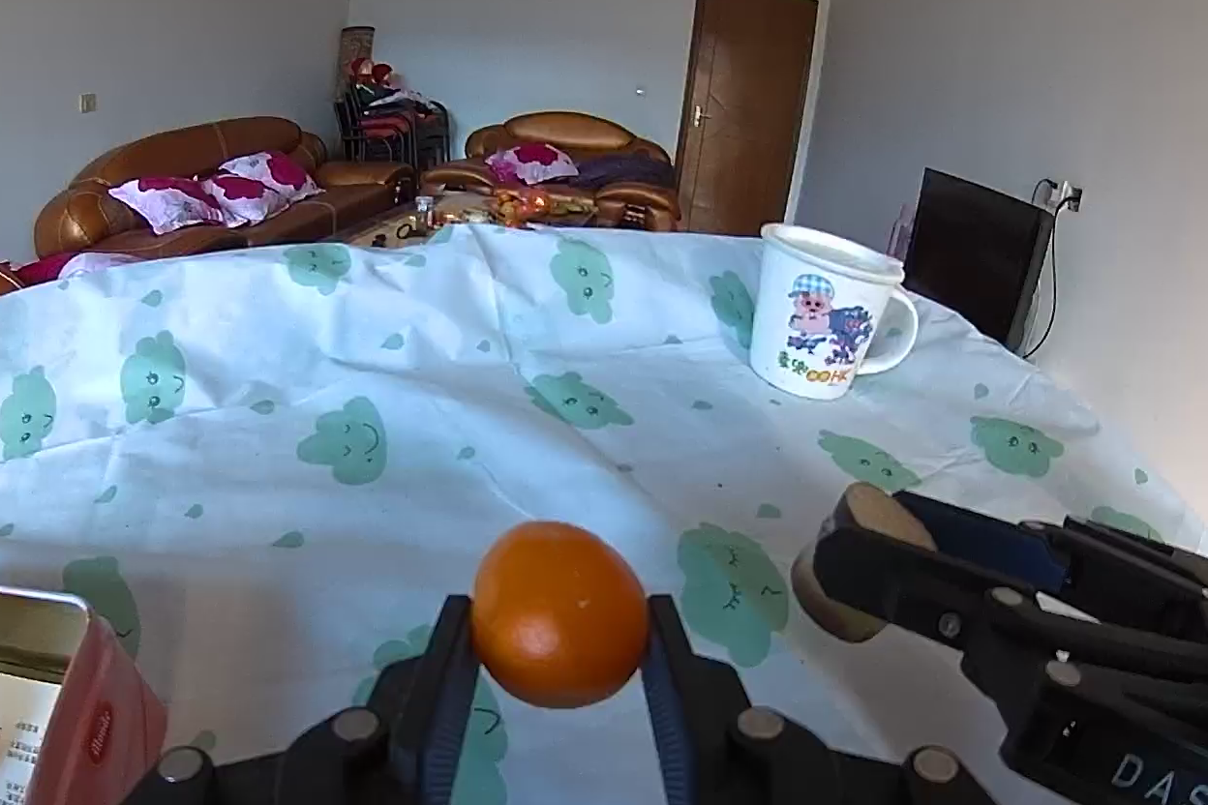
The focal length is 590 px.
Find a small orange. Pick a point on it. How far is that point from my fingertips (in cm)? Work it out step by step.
Where the fingertips would meet: at (557, 618), depth ≈ 13.1 cm
Small orange: at (561, 620), depth ≈ 10.0 cm
Ahead = object depth − fingertip depth = 10.0 − 13.1 = -3.1 cm
Right of the fingertips ≈ 0.1 cm
Down from the fingertips ≈ -0.8 cm
Distance = √(ahead² + right² + down²) = √((-3.1)² + 0.1² + (-0.8)²) = 3.2 cm
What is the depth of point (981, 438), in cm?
30.4
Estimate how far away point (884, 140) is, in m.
2.371
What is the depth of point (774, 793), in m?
0.063
